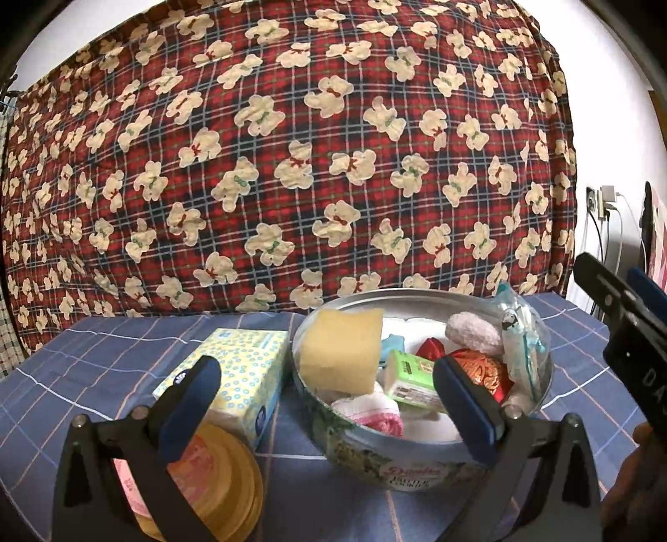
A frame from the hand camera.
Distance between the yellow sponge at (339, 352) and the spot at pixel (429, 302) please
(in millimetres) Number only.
232
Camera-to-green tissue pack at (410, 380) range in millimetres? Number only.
170
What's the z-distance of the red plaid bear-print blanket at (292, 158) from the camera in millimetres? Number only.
349
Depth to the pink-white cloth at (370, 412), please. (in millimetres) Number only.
156
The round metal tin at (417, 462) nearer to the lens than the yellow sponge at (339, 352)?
Yep.
